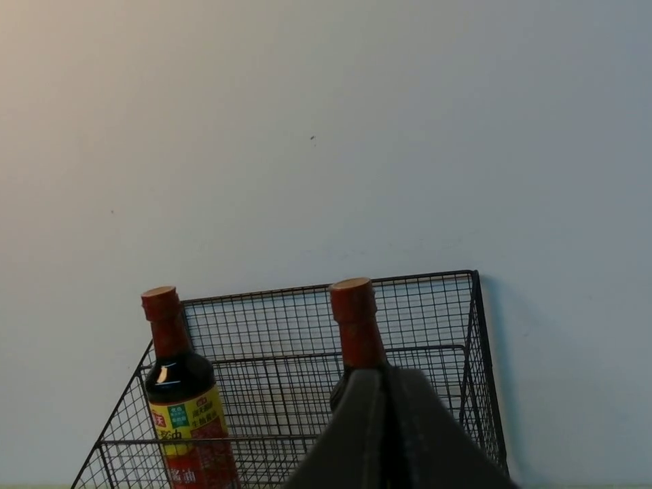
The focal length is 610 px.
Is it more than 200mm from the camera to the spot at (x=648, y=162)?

Yes.

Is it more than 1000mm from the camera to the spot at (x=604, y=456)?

No.

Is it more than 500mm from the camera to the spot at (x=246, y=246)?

Yes.

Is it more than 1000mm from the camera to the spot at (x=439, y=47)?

No.

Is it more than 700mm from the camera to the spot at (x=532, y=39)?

No.

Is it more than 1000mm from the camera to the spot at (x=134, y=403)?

No.

